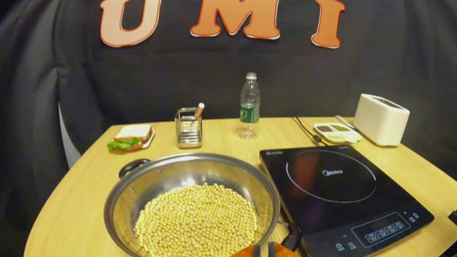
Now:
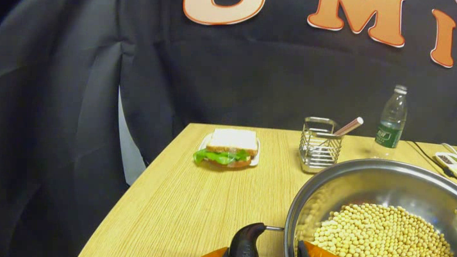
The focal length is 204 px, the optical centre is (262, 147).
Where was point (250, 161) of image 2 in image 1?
[142, 144]
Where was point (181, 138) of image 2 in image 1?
[103, 137]
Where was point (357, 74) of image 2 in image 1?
[236, 68]
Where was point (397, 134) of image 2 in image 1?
[252, 112]
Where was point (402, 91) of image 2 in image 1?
[253, 77]
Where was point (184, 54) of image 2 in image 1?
[104, 71]
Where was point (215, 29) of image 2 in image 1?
[123, 50]
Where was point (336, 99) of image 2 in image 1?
[221, 90]
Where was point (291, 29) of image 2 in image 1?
[179, 40]
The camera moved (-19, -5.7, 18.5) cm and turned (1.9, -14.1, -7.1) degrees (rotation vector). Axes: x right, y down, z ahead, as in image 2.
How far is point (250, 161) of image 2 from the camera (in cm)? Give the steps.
In image 1: (142, 144)
Lens distortion: too large to triangulate
Depth by eye ≈ 41.9 cm
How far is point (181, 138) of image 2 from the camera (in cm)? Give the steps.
In image 1: (103, 137)
Lens distortion: too large to triangulate
Depth by eye ≈ 52.0 cm
